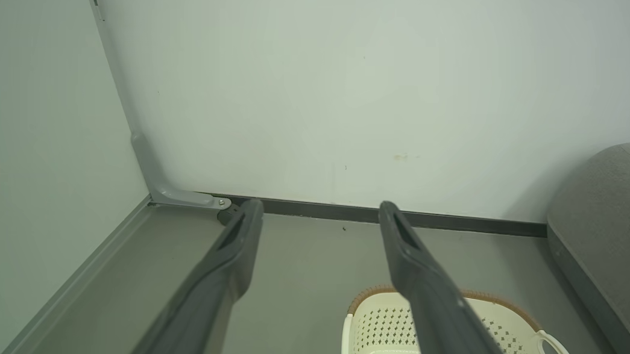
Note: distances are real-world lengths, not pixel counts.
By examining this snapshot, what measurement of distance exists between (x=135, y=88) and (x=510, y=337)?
0.877 m

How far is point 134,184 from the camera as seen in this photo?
692 mm

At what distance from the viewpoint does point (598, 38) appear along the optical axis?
20.17 inches

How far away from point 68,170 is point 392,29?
64.3 cm

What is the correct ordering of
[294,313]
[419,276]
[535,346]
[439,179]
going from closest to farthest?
[419,276]
[535,346]
[294,313]
[439,179]

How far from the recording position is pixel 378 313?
47.1cm

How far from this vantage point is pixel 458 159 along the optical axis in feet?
2.208

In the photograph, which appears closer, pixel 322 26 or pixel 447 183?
pixel 322 26

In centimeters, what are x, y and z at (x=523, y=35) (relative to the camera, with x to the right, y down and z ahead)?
(38.0, -25.8, 52.9)

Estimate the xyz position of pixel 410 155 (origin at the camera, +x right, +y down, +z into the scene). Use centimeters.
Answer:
(22.3, -5.0, 68.1)

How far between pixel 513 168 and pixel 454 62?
296 millimetres

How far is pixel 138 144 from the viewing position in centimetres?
68.3

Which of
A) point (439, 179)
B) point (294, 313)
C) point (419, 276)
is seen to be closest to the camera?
point (419, 276)

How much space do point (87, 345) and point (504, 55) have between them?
93.9cm

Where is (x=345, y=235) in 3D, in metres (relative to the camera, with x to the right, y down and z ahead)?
(0.079, 0.151, 0.748)

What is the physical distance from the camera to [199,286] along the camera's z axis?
7.1cm

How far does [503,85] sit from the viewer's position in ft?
1.896

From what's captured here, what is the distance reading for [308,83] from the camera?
2.031ft

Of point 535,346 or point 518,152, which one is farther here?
point 518,152

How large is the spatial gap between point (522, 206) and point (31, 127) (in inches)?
40.33

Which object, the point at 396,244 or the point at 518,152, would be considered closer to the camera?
the point at 396,244

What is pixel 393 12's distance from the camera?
0.538 meters

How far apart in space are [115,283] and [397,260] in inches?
27.94
